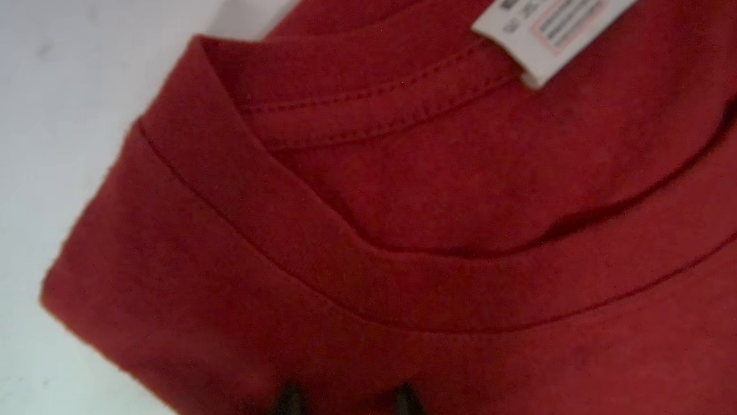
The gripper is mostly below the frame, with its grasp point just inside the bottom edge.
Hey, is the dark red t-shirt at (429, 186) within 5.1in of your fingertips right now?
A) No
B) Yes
B
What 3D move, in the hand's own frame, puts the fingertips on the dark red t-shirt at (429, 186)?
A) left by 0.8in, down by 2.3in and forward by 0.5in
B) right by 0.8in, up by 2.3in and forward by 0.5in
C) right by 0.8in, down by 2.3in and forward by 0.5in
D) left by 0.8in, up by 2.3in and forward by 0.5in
B
